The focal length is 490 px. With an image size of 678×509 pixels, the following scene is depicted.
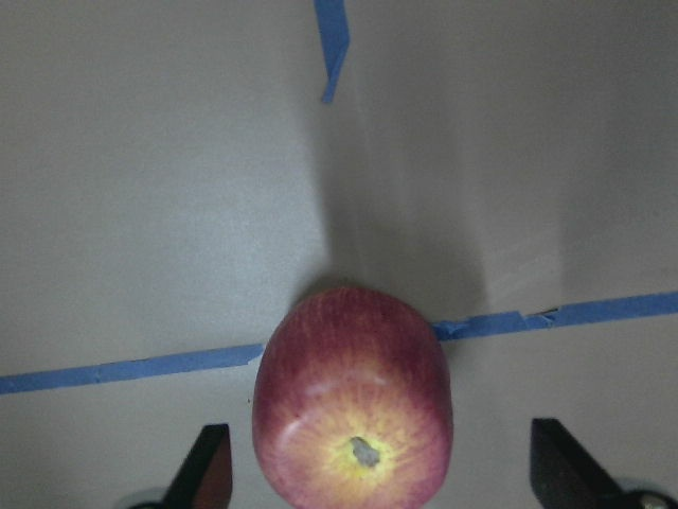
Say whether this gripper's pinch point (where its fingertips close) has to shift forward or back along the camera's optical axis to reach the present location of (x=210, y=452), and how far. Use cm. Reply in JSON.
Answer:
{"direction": "back", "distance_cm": 3.3}

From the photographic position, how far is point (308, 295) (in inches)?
8.11

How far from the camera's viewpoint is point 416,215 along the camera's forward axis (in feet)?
0.622

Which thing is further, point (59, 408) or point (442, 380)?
point (59, 408)

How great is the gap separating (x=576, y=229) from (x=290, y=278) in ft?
0.370

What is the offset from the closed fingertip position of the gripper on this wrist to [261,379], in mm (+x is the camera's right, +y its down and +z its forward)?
(-39, -15, 8)

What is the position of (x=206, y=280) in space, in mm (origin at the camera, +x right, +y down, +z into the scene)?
(-57, 11, 208)

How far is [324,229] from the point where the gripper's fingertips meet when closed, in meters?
0.078

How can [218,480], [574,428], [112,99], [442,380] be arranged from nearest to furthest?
[218,480], [442,380], [112,99], [574,428]

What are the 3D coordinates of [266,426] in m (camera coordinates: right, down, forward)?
(-0.024, 0.055, 0.157)

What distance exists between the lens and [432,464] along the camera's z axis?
15.3 centimetres

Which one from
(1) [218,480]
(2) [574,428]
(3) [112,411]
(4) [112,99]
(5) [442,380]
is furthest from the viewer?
(3) [112,411]

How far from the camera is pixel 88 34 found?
6.98 inches

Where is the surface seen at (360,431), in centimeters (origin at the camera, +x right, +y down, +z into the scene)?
(0.6, 5.4, 14.9)

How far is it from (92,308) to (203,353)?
0.174ft

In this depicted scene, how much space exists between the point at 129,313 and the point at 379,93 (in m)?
0.142

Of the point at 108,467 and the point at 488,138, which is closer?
the point at 488,138

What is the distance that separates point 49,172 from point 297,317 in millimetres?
118

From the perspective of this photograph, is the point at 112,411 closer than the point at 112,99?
No

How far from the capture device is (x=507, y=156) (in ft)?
0.585

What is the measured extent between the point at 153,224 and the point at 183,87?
0.056 metres

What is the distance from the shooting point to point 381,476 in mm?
154

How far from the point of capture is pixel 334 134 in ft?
0.595

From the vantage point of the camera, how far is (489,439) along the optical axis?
0.224 metres

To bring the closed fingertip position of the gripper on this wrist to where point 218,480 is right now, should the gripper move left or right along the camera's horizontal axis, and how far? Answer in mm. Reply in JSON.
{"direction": "left", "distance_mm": 44}

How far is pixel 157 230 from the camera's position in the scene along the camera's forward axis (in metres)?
0.202

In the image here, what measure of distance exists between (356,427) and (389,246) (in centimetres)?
7.4
